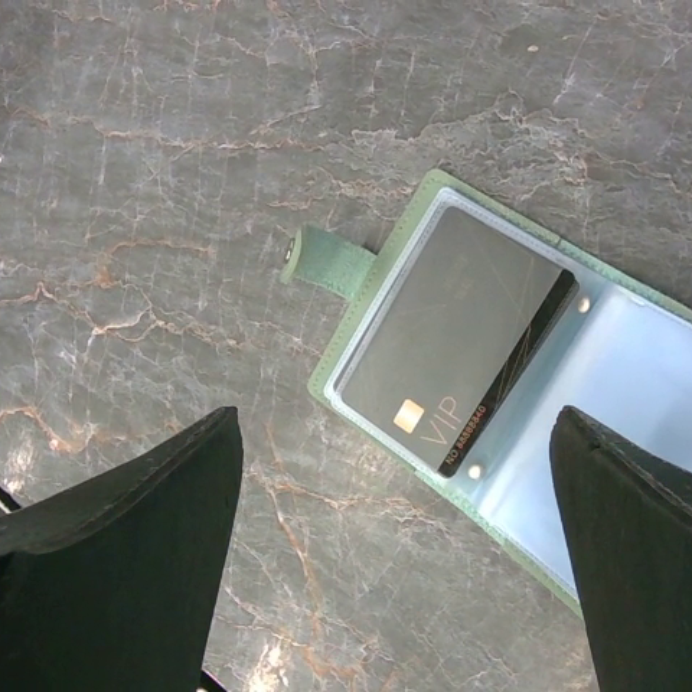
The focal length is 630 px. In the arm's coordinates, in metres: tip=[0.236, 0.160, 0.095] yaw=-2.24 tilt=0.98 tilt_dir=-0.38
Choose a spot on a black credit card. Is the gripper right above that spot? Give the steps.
Black credit card: at (475, 309)
Spot straight below the gripper: (483, 401)
Offset right in the image ≈ -0.003 m
Offset up in the image ≈ 0.033 m
Image right, in the arm's axes = (cos(yaw), sin(yaw)) = (cos(-2.24), sin(-2.24)) = (-0.620, -0.784)
Image up, in the arm's axes = (-sin(yaw), cos(yaw)) = (0.784, -0.620)
Move = offset right × image right + offset up × image up = -0.003 × (-0.620, -0.784) + 0.033 × (0.784, -0.620) = (0.028, -0.018) m
Goal = tip + move = (0.236, 0.160) + (0.028, -0.018) = (0.264, 0.142) m
Length of the move = √(0.028² + (-0.018)²) = 0.033 m
Lined up (within 0.02 m)? 0.033 ≥ 0.02, so no
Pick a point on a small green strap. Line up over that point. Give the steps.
Small green strap: at (326, 260)
Spot straight below the gripper: (483, 401)
Offset right in the image ≈ -0.061 m
Offset up in the image ≈ 0.054 m
Image right, in the arm's axes = (cos(yaw), sin(yaw)) = (cos(-2.24), sin(-2.24)) = (-0.620, -0.784)
Image up, in the arm's axes = (-sin(yaw), cos(yaw)) = (0.784, -0.620)
Move = offset right × image right + offset up × image up = -0.061 × (-0.620, -0.784) + 0.054 × (0.784, -0.620) = (0.080, 0.014) m
Goal = tip + move = (0.236, 0.160) + (0.080, 0.014) = (0.316, 0.174) m
Length of the move = √(0.080² + 0.014²) = 0.081 m
Lined up already (within 0.02 m)? 0.081 ≥ 0.02, so no
